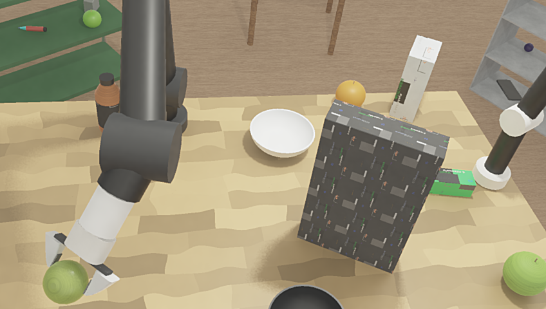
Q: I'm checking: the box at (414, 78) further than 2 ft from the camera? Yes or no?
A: yes
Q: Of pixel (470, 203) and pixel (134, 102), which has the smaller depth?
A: pixel (134, 102)
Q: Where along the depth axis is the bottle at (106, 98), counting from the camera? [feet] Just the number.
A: 3.9
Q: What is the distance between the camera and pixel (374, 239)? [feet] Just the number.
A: 3.4
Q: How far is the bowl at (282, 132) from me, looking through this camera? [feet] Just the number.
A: 4.4
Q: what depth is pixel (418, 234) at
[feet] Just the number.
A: 3.8
